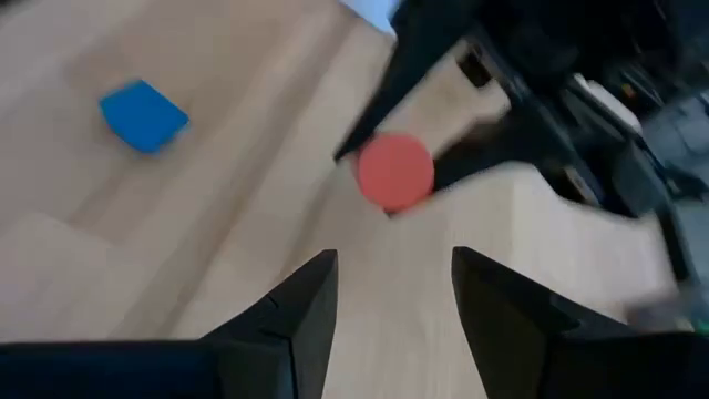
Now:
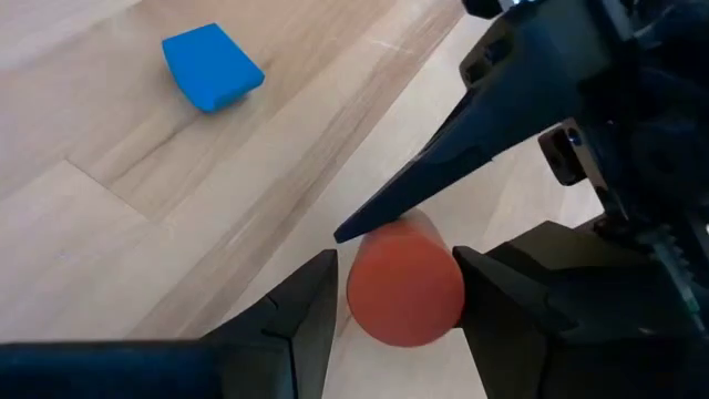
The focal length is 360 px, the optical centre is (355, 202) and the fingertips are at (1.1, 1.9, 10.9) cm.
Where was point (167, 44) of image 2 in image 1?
[105, 104]
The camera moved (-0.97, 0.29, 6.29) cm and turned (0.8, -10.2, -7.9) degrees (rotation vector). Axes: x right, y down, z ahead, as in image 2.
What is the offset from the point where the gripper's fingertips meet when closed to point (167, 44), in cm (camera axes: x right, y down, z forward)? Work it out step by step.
Same point in image 1: (105, 104)
Lens distortion: small
With the camera's turn undone = (105, 104) rotated by (-0.8, 10.2, 7.9) degrees = (204, 92)
Parallax in y = 92 − 44 = 48 px
Pixels from centre = 92 − 202 = -110 px
Depth = (focal length × move down − pixels from centre × move ahead) ÷ parallax = (360 × 0.29 − (-110) × 6.29) ÷ 48 = (104.4 − (-691.9)) ÷ 48 = 796.3 ÷ 48 = 16.6 cm
Right of the camera ≈ -8.8 cm
Down from the camera ≈ -7.4 cm
From the fingertips = (right, down, depth) − fingertips = (-8.8, -7.4, 16.6) − (1.1, 1.9, 10.9) = (-9.9, -9.3, 5.7) cm
Would closing now pinch that exact spot? no
